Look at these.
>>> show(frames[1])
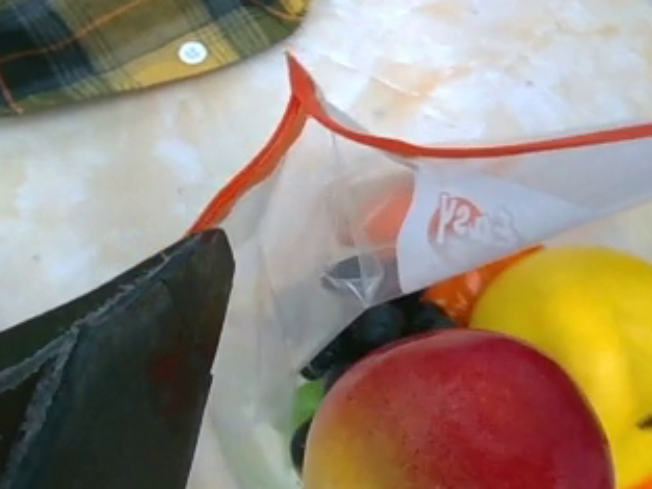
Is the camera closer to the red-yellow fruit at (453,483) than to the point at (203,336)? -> no
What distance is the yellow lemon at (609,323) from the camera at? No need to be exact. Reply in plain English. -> I'd estimate 0.24 m.
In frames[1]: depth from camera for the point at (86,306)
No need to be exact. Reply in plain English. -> Roughly 0.12 m from the viewpoint.
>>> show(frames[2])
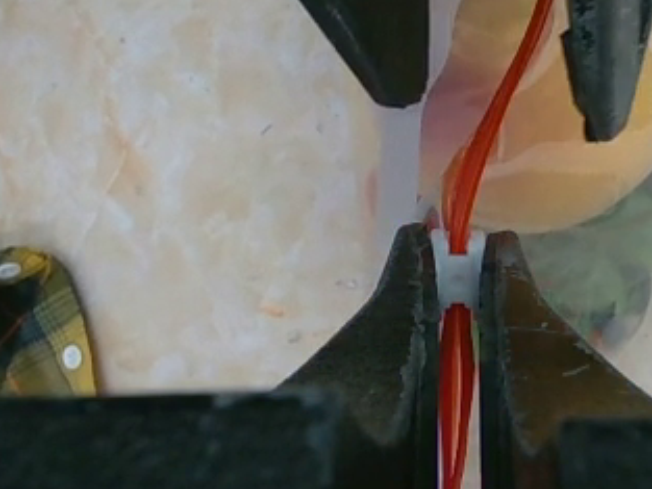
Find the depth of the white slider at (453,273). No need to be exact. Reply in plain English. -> Estimated at 0.13 m.
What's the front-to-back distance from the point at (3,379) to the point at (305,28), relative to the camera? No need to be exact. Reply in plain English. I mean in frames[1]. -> About 0.32 m further away.
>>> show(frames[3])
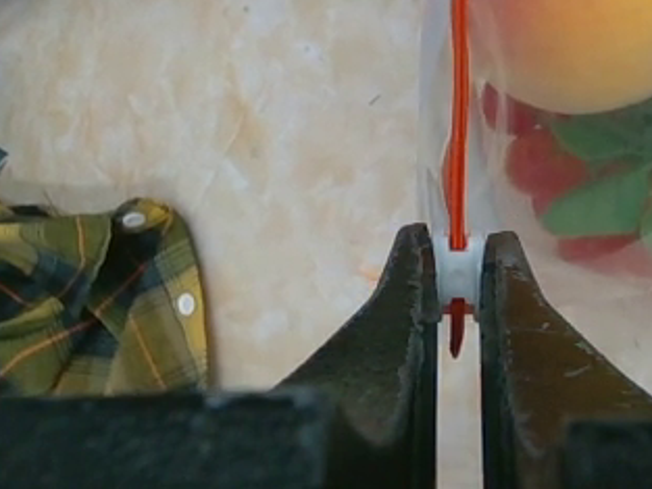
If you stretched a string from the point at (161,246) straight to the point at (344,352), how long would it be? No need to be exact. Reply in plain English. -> Just about 0.41 m.
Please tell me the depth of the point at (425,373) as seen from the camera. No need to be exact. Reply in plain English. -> Maybe 0.09 m.
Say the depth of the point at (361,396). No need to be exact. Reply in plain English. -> Close to 0.08 m.
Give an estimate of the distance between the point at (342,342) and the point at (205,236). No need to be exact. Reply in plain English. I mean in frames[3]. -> That's roughly 0.40 m.
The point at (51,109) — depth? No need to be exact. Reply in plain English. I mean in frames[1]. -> 0.38 m, roughly.
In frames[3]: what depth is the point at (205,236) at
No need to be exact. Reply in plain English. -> It's roughly 0.49 m from the lens.
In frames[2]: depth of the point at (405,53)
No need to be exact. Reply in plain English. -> I'd estimate 0.15 m.
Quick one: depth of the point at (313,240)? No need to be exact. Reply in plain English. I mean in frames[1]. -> It's roughly 0.36 m from the lens.
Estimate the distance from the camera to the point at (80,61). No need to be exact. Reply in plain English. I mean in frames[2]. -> It's about 0.48 m away.
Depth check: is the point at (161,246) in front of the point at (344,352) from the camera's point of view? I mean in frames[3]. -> no
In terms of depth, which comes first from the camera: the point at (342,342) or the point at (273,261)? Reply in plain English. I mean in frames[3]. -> The point at (342,342) is closer.
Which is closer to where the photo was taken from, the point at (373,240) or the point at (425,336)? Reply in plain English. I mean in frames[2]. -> The closer one is the point at (425,336).
